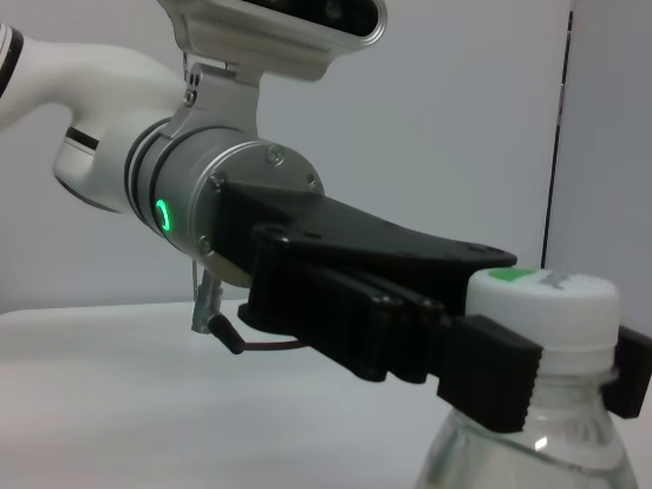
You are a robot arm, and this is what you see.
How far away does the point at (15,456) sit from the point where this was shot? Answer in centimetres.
About 49.4 cm from the camera.
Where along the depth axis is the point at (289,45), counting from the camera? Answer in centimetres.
Roughly 29.4 cm.
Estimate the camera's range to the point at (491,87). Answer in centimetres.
Depth: 77.4 cm.
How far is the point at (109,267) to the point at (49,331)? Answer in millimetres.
Roughly 84 mm.
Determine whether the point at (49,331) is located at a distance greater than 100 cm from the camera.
no
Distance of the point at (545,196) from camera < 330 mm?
no
